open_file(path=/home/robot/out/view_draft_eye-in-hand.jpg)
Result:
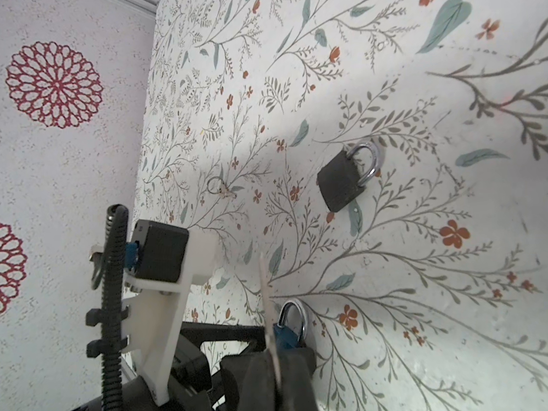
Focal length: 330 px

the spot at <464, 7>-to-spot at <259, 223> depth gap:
14.5 cm
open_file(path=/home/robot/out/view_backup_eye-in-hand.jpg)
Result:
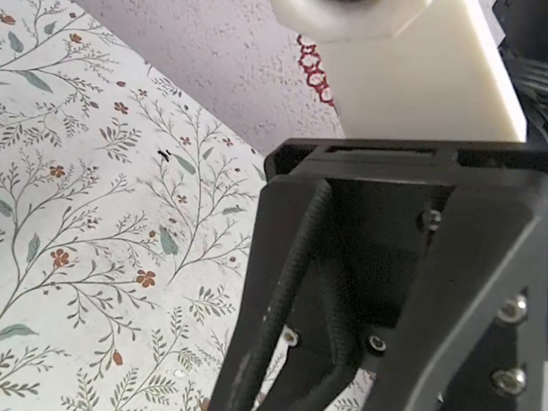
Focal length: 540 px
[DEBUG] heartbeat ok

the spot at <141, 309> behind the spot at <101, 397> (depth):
6.4 cm
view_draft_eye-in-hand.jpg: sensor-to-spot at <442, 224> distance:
18.1 cm
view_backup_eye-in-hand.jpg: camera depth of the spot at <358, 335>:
17.4 cm
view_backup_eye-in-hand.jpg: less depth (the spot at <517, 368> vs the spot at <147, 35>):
the spot at <517, 368>
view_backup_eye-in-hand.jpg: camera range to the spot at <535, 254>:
12.6 cm
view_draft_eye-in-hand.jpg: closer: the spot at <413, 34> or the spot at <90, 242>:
the spot at <413, 34>
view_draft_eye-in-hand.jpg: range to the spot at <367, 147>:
21.6 cm
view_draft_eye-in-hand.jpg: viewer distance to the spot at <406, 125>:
20.4 cm
